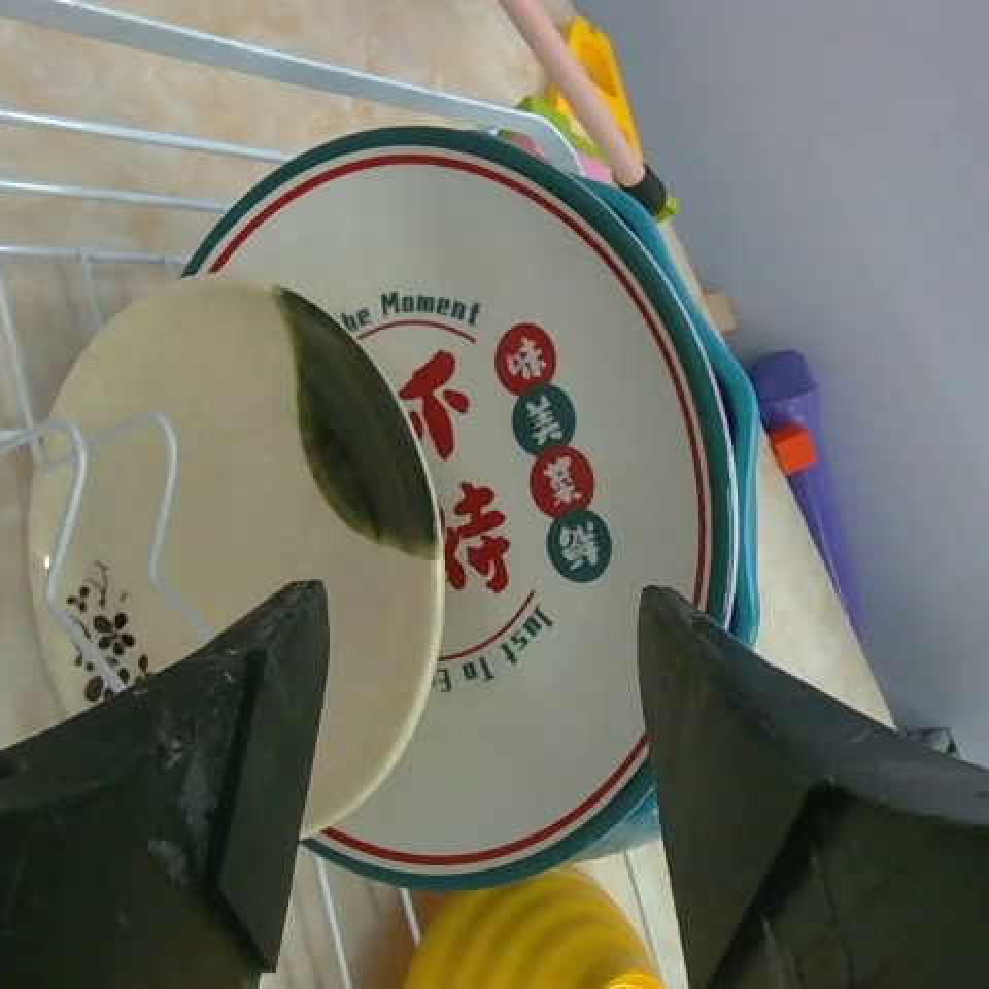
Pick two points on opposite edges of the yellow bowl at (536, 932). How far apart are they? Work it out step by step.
True size ~ 7.5 cm
Edge pixels: (429, 928), (631, 928)
Size in pixels = 631 - 429 = 202 px
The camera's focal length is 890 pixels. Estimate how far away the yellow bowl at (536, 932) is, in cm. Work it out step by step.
Depth = focal length * true size / size in pixels = 890 * 7.5 / 202 = 33.0 cm
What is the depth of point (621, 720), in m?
0.211
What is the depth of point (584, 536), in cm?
22.1
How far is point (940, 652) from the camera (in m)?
0.674
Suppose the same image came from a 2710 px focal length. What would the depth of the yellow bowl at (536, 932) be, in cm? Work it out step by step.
Depth = focal length * true size / size in pixels = 2710 * 7.5 / 202 = 100.6 cm
